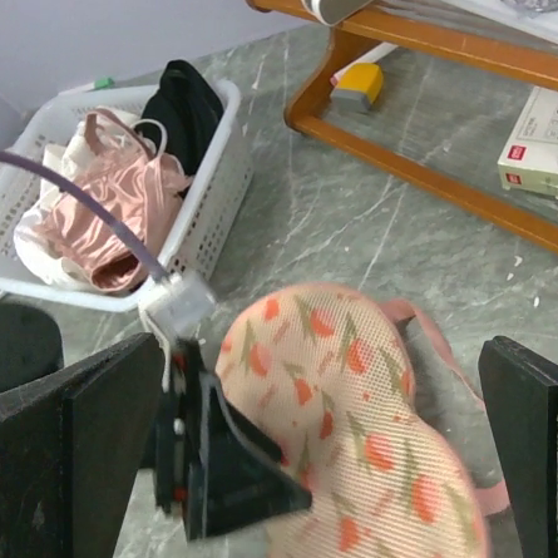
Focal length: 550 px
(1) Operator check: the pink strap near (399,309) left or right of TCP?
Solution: right
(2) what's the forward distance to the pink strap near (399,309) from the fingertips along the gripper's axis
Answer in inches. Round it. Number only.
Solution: 8
